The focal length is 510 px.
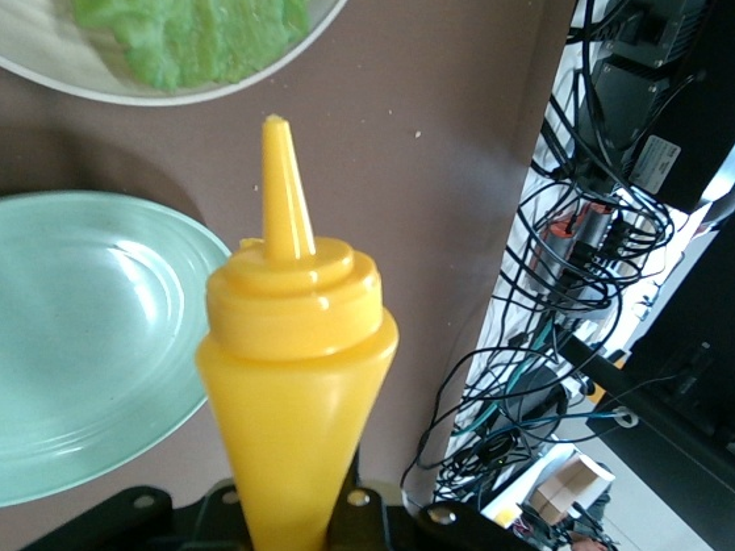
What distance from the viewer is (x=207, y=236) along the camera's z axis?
25.8 centimetres

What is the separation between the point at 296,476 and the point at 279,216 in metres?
0.05

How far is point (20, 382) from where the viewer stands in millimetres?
264

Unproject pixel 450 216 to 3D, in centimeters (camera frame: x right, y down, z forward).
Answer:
(7.2, -5.2, 44.8)

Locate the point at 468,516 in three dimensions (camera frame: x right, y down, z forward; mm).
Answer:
(22, 52, 109)

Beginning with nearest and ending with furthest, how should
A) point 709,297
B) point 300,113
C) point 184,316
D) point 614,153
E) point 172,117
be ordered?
point 172,117
point 300,113
point 184,316
point 614,153
point 709,297

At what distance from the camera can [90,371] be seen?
290 mm

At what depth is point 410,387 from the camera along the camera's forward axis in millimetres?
612

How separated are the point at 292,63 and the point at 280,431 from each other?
22.0 centimetres

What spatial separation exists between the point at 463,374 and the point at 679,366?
396 millimetres

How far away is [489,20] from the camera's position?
0.34 m

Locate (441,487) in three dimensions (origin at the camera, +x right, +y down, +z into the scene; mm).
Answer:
(141, 406, 975)

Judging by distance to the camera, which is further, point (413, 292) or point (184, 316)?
point (413, 292)

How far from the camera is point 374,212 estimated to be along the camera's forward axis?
0.38m

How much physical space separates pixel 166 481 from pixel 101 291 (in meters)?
0.22

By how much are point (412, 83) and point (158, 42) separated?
0.18 meters

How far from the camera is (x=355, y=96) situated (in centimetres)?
30.4

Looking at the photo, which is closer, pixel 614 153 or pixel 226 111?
pixel 226 111

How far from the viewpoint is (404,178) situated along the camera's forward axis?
0.38m

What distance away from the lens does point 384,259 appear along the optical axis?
42.2 cm

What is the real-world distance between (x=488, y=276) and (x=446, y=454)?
0.43m

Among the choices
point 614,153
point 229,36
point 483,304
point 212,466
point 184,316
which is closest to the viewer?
point 229,36

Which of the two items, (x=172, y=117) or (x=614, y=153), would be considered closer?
(x=172, y=117)
